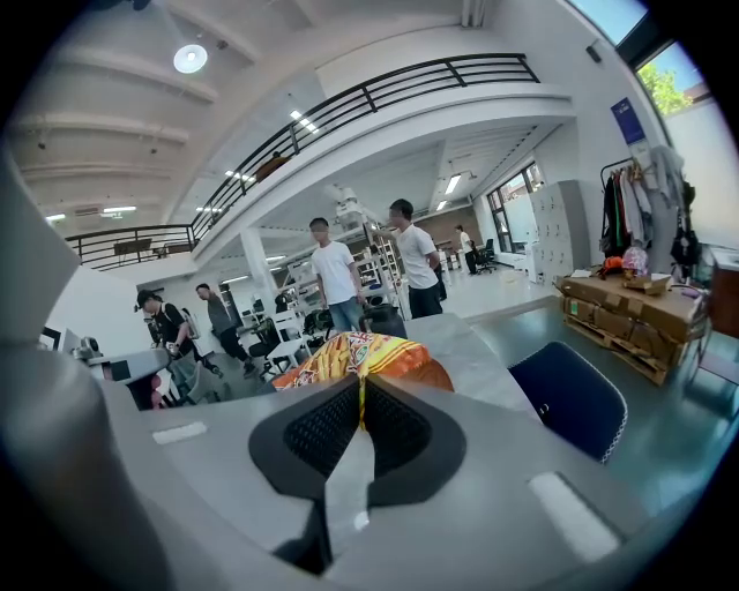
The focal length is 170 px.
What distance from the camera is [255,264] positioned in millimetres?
2698

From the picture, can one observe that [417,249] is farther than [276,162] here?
No

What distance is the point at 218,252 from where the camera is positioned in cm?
309.1

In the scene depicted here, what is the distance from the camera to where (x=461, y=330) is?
2.323 ft

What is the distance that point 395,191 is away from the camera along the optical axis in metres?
3.719

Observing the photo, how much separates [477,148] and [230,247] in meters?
5.218

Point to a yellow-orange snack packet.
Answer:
(352, 352)

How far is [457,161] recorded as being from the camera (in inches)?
105.56

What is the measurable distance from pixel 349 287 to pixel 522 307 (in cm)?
267.5

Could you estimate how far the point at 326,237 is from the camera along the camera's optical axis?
1793mm

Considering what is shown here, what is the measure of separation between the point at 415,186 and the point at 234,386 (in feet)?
17.573

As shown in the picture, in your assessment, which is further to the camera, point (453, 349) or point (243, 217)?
point (243, 217)

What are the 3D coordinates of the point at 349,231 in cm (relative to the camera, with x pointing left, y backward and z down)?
(20.8, -214.3, -74.3)

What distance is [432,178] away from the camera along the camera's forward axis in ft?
11.056

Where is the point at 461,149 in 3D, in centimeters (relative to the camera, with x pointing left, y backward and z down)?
(-162.2, -227.5, -239.1)

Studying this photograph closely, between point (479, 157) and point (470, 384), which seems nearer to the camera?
point (470, 384)

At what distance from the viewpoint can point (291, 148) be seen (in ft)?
7.774

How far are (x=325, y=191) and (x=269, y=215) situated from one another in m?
0.996
